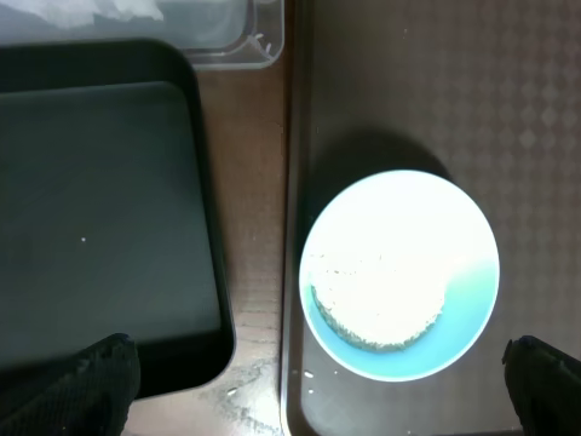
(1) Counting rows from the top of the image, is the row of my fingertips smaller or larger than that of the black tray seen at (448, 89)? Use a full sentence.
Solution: The row number is larger for the fingertips.
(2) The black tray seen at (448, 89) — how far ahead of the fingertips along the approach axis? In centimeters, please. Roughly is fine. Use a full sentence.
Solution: To be level with the black tray seen at (448, 89), the gripper must still advance 22 centimeters.
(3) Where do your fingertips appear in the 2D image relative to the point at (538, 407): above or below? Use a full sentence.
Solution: The fingertips appear above the point at (538, 407) in the 2D image.
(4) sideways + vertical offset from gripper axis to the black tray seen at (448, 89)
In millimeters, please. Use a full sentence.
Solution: Aligning the claw with the black tray seen at (448, 89) in the end effector's frame takes 90 millimeters to the right and 32 millimeters up.
